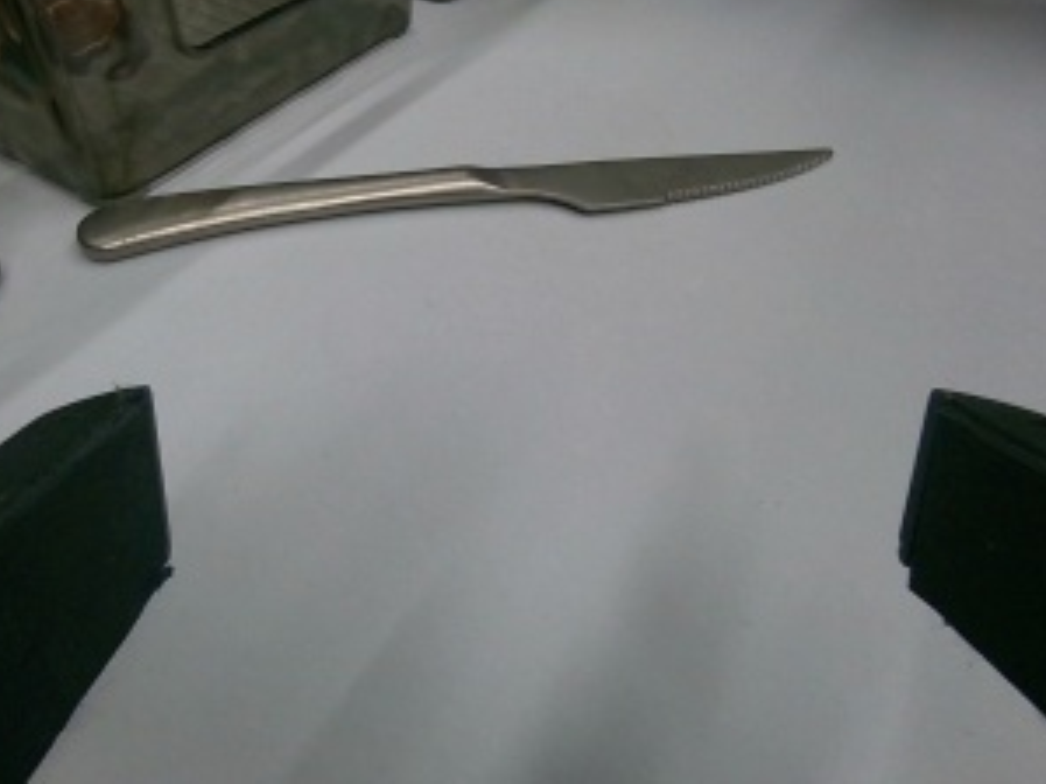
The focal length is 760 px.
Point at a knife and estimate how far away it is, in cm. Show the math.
Location: (425, 190)
Edges: (77, 232), (826, 160)
Span in the image = √((826 - 77)² + (232 - 160)²) = 752 px
Real span ≈ 22.9 cm
Distance = focal length · real span / span in the image = 760 · 22.9 / 752 = 23.1 cm
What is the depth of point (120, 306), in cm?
18.6
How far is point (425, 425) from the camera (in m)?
0.169
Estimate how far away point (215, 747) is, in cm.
12.2
